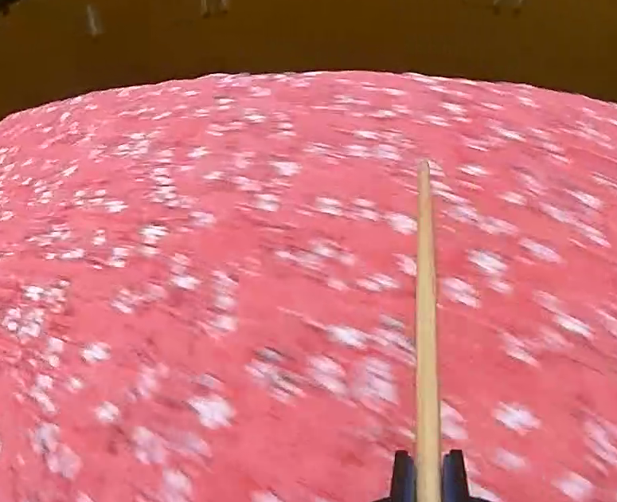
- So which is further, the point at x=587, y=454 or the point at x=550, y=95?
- The point at x=550, y=95.
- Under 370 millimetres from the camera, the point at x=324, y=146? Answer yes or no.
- Yes.
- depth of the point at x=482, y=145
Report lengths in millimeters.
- 245 millimetres.
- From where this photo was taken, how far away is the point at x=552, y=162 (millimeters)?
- 229 millimetres.
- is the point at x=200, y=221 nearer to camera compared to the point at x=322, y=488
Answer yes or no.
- No.
